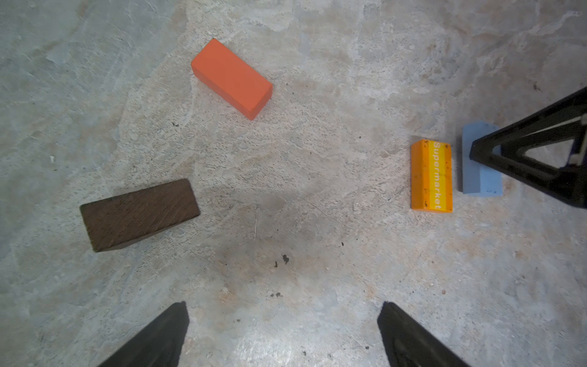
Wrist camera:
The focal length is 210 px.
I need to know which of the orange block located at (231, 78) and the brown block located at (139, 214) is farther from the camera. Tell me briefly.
The orange block.

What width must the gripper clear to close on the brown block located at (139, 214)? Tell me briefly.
roughly 3.1 cm

